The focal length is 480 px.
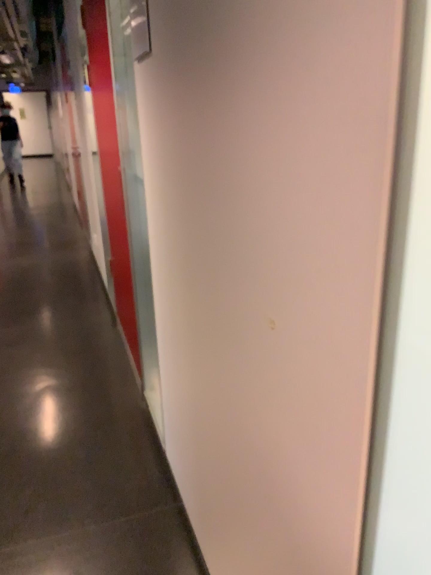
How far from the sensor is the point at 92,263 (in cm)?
480

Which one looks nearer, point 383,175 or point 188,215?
point 383,175

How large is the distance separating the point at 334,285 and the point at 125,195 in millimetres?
1745

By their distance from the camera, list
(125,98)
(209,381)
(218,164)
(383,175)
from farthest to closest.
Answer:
(125,98), (209,381), (218,164), (383,175)

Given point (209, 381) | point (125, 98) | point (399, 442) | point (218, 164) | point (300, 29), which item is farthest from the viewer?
point (125, 98)

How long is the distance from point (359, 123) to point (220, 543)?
3.70ft

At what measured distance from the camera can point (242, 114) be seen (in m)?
0.71

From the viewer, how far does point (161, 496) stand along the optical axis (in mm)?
1794

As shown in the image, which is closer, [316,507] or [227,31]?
[316,507]

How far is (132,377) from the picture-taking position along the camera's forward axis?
2635mm

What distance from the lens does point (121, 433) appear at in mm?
2176

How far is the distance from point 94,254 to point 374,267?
15.2ft

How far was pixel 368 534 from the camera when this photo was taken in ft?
1.79

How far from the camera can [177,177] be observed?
1138mm

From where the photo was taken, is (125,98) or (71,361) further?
(71,361)

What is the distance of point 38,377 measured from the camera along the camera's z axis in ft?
8.75

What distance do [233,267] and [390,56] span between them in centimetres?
48

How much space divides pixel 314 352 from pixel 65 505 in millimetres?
1551

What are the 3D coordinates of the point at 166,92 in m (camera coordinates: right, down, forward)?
(-0.11, -0.45, 1.14)

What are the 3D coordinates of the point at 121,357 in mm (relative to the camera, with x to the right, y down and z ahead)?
(-555, 451, 2857)

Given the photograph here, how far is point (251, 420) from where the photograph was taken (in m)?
0.85

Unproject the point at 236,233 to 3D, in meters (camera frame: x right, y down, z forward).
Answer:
(0.04, -0.08, 0.80)

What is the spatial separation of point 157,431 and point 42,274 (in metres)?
2.77
